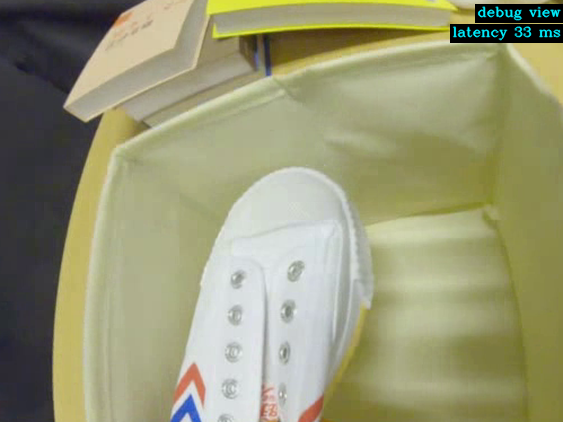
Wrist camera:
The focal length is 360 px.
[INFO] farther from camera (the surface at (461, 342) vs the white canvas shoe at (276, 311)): the surface at (461, 342)
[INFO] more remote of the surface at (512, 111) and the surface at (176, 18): the surface at (176, 18)
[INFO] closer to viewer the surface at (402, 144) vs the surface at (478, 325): the surface at (402, 144)
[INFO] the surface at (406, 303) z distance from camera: 236 mm
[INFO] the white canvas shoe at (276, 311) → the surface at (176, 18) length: 368 mm
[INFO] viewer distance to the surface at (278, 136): 168 mm
